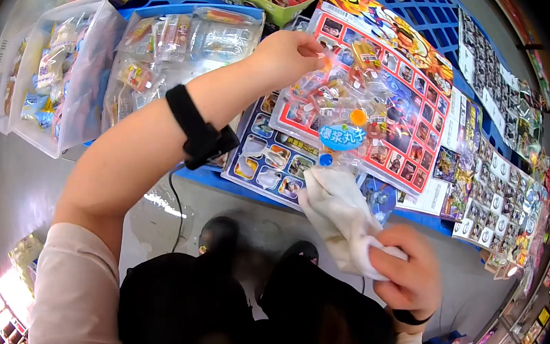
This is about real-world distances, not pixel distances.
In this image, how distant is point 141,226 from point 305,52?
24.06 inches

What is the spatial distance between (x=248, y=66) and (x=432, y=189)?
19.43 inches

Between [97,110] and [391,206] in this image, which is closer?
[97,110]

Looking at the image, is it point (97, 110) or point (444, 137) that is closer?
point (97, 110)

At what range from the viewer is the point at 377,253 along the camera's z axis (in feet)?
0.49

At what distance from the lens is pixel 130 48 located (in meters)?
0.26

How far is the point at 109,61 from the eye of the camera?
0.875 ft

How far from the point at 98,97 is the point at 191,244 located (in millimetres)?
461

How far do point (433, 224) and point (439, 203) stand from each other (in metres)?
0.06

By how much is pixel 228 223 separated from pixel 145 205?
0.25 meters

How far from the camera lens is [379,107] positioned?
31.6 cm

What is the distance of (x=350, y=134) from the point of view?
0.958ft

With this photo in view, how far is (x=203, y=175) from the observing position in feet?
1.23

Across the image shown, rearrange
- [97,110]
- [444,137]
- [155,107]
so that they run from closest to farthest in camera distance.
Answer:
1. [155,107]
2. [97,110]
3. [444,137]

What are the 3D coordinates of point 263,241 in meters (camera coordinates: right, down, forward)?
(-0.031, 0.193, 0.567)

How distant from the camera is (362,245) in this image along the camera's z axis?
15.0cm

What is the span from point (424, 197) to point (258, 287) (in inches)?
21.16

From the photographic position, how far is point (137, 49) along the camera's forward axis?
27.3 cm

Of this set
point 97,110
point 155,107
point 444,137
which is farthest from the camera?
point 444,137

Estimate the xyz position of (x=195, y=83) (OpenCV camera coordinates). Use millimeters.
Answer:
(-70, -82, 170)

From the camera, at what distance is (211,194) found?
528 millimetres

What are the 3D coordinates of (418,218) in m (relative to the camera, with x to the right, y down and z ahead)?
(0.365, 0.107, 0.432)
